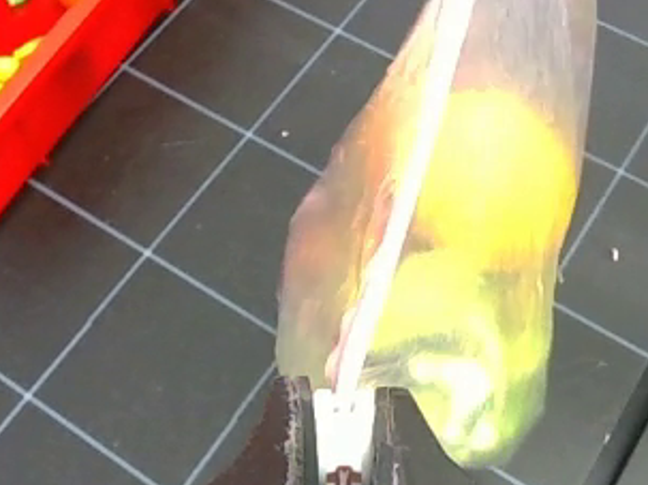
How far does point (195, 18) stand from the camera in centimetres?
61.0

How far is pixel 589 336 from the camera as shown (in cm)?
47.2

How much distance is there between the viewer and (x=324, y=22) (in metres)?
0.601

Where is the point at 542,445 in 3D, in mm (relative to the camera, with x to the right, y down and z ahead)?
(118, 110, 443)

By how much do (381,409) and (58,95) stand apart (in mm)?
457

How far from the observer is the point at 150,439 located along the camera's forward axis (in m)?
0.462

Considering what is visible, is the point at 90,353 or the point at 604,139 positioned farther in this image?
the point at 604,139

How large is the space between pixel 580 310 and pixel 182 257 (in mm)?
239

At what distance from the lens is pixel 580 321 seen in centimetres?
47.7

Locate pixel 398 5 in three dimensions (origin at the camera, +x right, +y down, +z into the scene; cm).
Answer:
(5.3, -16.7, 60.4)

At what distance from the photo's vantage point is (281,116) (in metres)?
0.563

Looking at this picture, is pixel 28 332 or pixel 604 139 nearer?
pixel 28 332

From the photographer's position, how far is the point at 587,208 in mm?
513

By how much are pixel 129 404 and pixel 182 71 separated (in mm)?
237

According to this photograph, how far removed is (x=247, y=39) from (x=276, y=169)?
0.112 metres

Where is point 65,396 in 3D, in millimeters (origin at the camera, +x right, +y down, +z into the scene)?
(-146, 88, 478)

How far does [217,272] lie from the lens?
1.673 feet

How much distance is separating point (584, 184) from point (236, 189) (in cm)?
21.9

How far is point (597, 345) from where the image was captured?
1.541 feet
